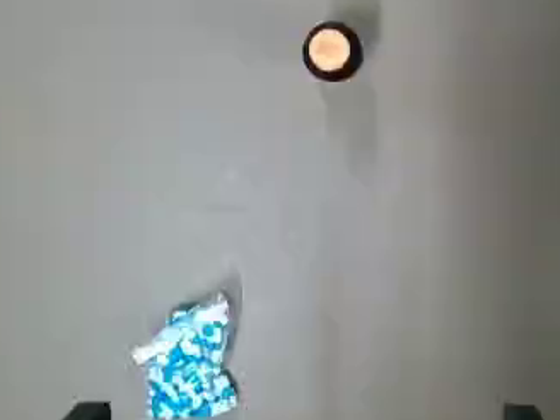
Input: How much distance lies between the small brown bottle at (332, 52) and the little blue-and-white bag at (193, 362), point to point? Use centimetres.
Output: 31.7
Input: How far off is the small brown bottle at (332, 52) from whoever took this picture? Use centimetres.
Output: 46.1
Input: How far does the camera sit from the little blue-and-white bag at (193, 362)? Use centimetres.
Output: 61.8
